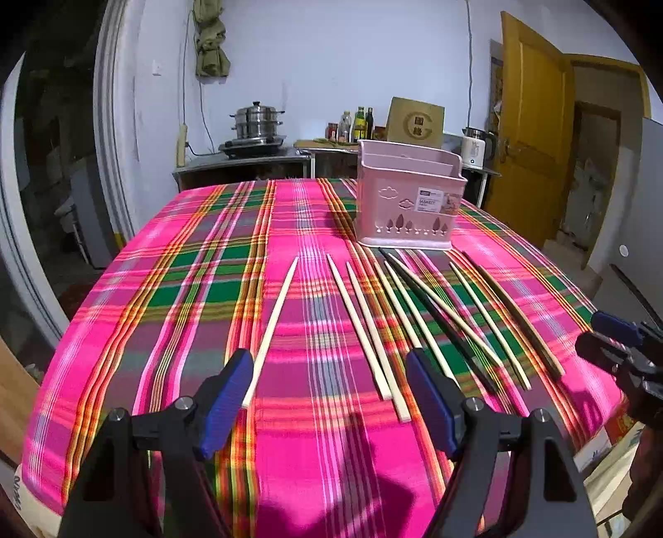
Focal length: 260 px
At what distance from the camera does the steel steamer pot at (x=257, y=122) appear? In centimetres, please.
~111.9 cm
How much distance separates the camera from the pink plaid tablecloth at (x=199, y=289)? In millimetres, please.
~258 mm
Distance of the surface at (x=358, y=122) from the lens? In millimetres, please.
~1371 mm
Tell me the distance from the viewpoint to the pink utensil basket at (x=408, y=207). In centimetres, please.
~31.3 cm
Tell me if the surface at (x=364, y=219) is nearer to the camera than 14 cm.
No
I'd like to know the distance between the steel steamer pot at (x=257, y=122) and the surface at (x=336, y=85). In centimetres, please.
~59.8 cm
